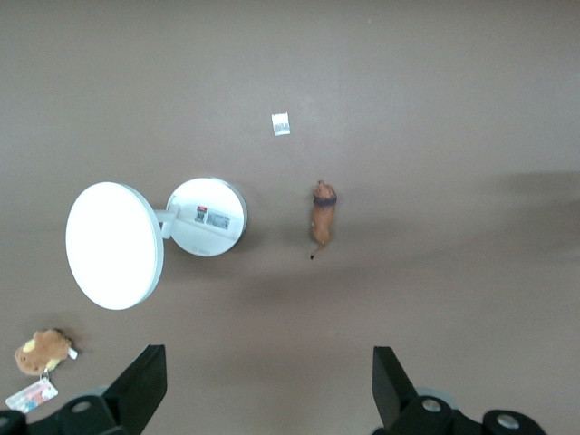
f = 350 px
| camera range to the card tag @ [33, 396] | 0.599m |
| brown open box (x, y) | no brown open box in view |
